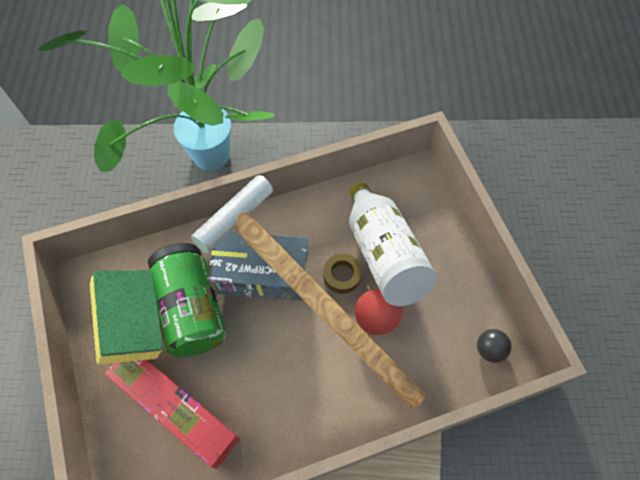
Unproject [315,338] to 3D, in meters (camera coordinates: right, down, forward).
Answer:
(-0.006, 0.131, 0.747)

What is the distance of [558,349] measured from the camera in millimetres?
675

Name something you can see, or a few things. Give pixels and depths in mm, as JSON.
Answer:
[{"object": "ball", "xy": [494, 345], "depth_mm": 699}, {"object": "bottle", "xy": [390, 248], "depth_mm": 686}]

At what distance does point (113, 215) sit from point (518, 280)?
53.5 centimetres

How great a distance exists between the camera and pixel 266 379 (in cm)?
72.4

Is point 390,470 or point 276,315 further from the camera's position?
point 276,315

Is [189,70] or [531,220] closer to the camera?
[189,70]

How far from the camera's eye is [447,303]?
2.515ft

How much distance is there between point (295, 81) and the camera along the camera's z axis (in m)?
1.847

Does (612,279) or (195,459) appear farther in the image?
(612,279)

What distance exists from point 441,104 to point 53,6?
140.6cm

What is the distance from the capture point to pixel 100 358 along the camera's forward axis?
0.642 meters

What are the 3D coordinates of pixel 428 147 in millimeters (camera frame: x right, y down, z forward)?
(167, -143, 869)

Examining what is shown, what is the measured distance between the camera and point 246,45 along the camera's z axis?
73.4 centimetres

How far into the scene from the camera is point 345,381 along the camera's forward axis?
0.722 m

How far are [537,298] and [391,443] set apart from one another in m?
0.253

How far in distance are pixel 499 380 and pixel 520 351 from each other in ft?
0.163

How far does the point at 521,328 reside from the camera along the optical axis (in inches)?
29.56
